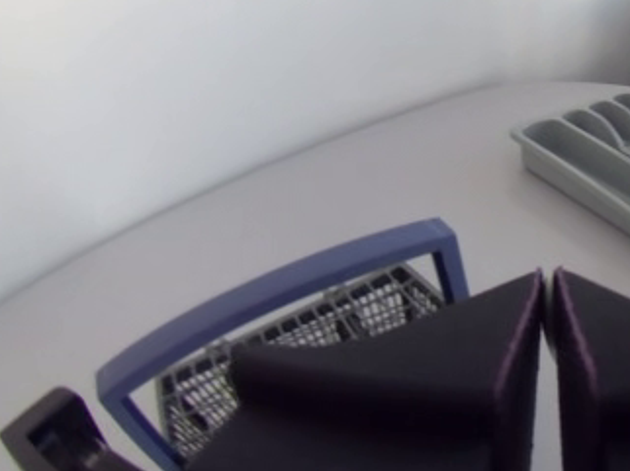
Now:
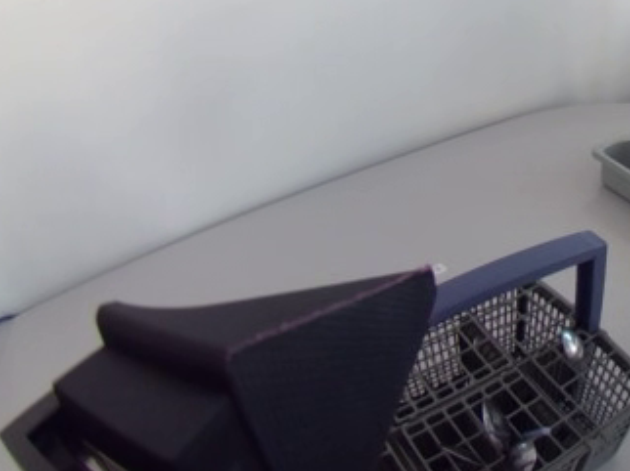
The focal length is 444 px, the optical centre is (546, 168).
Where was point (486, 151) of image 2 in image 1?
[406, 139]
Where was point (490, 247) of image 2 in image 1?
hidden
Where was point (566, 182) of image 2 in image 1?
[485, 168]
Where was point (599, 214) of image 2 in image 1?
[520, 197]
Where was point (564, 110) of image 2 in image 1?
[492, 93]
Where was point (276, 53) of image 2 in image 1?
[189, 49]
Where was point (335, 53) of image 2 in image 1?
[247, 45]
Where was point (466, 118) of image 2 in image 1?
[388, 105]
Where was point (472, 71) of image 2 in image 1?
[392, 57]
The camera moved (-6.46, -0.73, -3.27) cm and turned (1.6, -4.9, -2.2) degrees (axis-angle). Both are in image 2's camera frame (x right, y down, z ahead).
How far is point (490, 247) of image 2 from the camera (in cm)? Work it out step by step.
Match in image 1: hidden, so can't triangulate
Estimated depth ~ 55.1 cm
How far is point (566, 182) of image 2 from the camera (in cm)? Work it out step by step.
Match in image 1: (485, 168)
Lens distortion: small
Without the rotation = (485, 168) rotated by (-1.6, 4.9, 2.2) degrees = (523, 179)
Shift in x = 523 - 566 = -43 px
Pixels from centre = 523 - 546 = -23 px
Depth = (focal length * move right - pixels from centre * move ahead) / shift = (444 * (-6.46) - (-23) * (-3.27)) / (-43) = (-2868.24 - 75.21) / (-43) = -2943.45 / (-43) = 68.5 cm
